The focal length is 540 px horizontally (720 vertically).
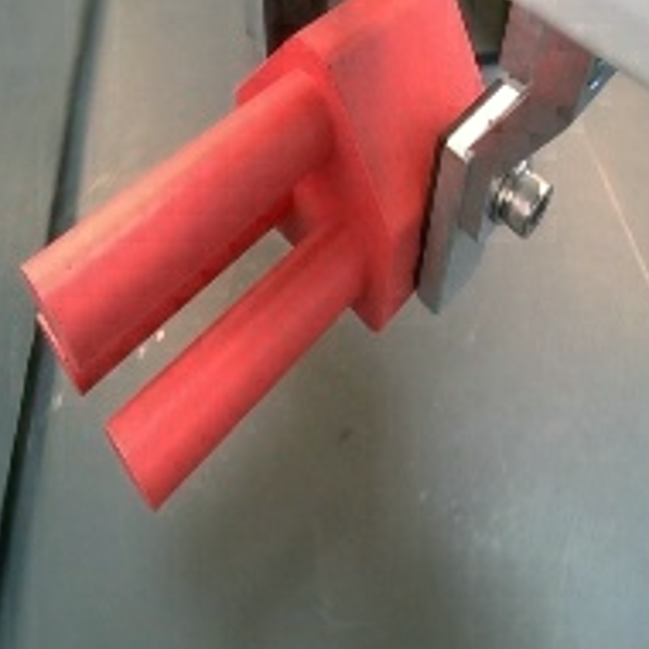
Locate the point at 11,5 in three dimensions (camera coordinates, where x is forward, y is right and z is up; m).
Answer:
(0.262, -0.157, 0.120)

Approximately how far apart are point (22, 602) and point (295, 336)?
130 millimetres

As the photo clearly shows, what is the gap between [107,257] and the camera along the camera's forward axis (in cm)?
9.7

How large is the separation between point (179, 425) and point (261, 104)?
0.05 metres

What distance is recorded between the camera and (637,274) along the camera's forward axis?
0.22m

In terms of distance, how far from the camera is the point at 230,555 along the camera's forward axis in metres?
0.18

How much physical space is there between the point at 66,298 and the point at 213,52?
0.23 metres

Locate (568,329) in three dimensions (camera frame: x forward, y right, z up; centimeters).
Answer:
(20.9, 9.6, -0.1)

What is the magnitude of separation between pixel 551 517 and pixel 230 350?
0.13m

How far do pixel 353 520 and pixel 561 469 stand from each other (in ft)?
0.24

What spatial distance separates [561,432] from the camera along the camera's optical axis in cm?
19.2

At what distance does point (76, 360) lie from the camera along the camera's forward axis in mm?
97

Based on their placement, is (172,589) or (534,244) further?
(534,244)

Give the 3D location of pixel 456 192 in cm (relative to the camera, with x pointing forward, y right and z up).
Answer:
(11.3, 2.8, 2.1)

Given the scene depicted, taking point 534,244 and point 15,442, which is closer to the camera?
point 15,442

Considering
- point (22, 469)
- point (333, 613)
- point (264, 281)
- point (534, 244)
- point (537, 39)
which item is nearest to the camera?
point (537, 39)

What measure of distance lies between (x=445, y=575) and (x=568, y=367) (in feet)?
0.25

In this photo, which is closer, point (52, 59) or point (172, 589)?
point (172, 589)

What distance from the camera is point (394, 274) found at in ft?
0.42

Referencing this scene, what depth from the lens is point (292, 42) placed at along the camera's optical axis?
0.12 meters

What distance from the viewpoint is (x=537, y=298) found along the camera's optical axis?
0.21 meters

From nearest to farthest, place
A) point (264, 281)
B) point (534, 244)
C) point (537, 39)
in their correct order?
point (537, 39) → point (264, 281) → point (534, 244)

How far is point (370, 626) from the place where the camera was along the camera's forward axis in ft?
0.56
